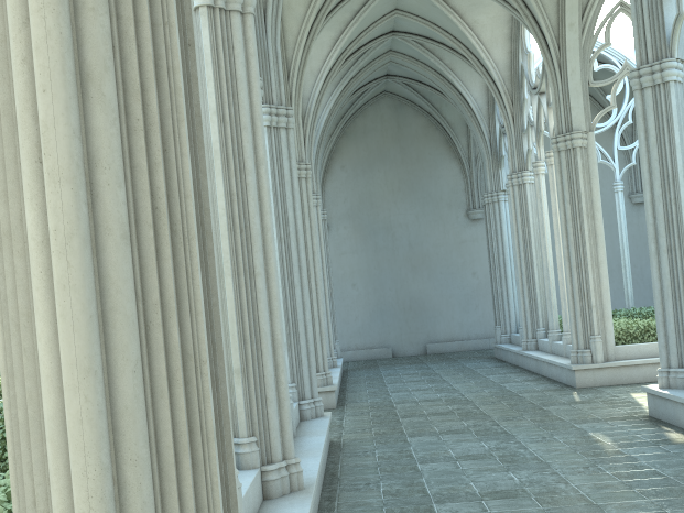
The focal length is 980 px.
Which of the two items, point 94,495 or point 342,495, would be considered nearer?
point 94,495

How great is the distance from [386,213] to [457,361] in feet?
20.3

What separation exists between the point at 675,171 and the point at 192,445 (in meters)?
9.39

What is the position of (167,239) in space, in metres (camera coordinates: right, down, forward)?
(-0.56, -0.06, 3.13)

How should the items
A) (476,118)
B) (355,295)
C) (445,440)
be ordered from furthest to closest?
(355,295), (476,118), (445,440)

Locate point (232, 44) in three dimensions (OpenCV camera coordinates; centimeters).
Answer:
(-78, -151, 700)

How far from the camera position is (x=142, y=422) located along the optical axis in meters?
3.01

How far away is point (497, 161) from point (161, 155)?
846 inches

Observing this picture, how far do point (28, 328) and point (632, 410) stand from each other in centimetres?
1070

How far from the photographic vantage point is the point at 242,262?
6.84 meters

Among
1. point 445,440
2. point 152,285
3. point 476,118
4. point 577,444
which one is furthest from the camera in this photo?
point 476,118

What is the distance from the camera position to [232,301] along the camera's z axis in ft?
22.1

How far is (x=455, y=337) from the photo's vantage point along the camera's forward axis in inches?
1133

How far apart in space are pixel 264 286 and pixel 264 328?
30 centimetres

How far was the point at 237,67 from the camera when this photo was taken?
6993mm

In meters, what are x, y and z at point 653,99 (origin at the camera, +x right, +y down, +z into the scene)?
(3.54, -1.78, 11.57)

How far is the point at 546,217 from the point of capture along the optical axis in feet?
63.0

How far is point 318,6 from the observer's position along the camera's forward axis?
1580cm

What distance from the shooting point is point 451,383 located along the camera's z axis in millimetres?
18484

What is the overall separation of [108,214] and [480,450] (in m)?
7.92

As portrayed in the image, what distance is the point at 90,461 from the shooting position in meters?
2.88

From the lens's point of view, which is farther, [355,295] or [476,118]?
[355,295]

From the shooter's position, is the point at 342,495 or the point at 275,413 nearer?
the point at 275,413
